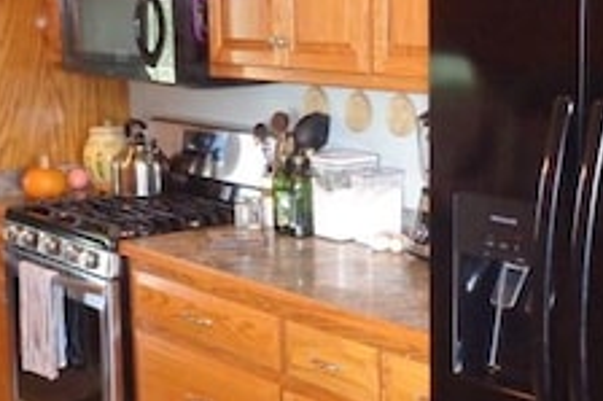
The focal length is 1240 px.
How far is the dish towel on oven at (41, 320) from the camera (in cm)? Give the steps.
Opposite edges: (39, 264), (44, 378)
Real size ≈ 36.0 cm
Size in pixels = √((44 − 39)² + (378 − 264)²) = 114 px
Distance from the camera = focal length × real size / size in pixels = 1240 × 36.0 / 114 = 391.6 cm
